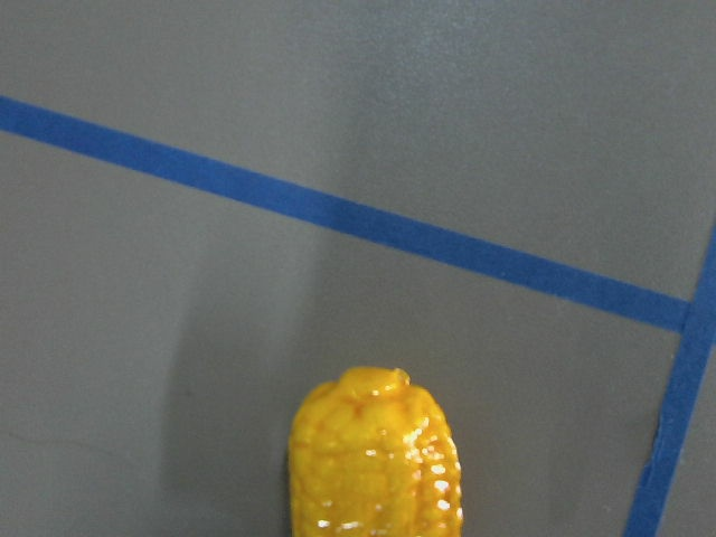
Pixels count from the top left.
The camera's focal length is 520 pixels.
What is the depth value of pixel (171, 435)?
About 15.9 cm from the camera.

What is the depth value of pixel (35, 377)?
About 15.9 cm from the camera.

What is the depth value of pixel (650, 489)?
About 16.0 cm from the camera.

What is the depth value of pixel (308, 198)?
About 15.9 cm from the camera.

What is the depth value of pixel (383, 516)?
About 12.4 cm from the camera.

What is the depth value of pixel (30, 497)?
About 15.9 cm from the camera.

